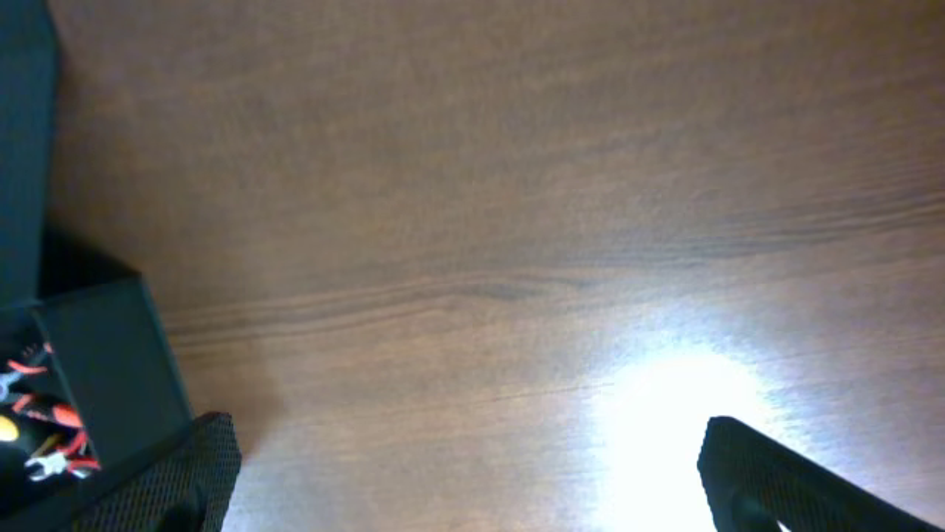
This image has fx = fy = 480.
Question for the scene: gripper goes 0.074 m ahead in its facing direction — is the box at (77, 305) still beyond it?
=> Yep
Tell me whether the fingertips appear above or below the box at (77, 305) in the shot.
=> Below
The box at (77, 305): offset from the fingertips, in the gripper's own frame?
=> Left 9.6 in, down 2.9 in and forward 7.2 in
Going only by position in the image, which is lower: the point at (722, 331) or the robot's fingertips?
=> The robot's fingertips
